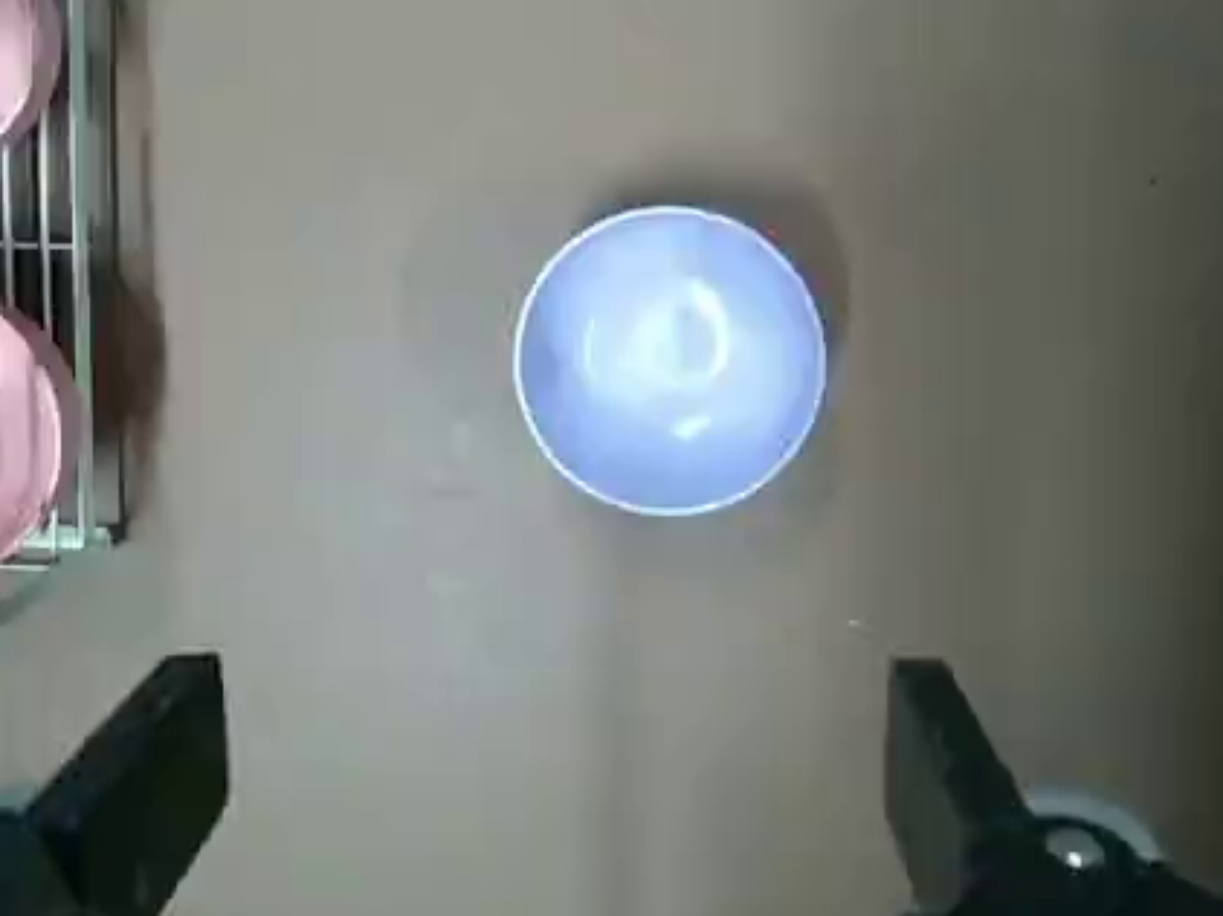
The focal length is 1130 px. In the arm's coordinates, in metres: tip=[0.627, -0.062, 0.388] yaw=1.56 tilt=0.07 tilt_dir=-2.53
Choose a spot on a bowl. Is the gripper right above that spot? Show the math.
Bowl: pixel (665, 331)
Where the gripper would land: (650, 362)
Error right in the picture ~ 0.007 m
Error up in the picture ~ 0.014 m
Picture right, in the arm's axes = (cos(yaw), sin(yaw)) = (cos(1.56), sin(1.56)) = (0.011, 1.000)
Picture up, in the arm's axes = (-sin(yaw), cos(yaw)) = (-1.000, 0.011)
Move = error right * picture right + error up * picture up = 0.007 * (0.011, 1.000) + 0.014 * (-1.000, 0.011) = (-0.014, 0.007) m
Goal = tip + move = (0.627, -0.062) + (-0.014, 0.007) = (0.613, -0.055) m
Length of the move = sqrt((-0.014)**2 + 0.007**2) = 0.016 m
Lined up (within 0.02 m)? 0.016 < 0.02, so yes
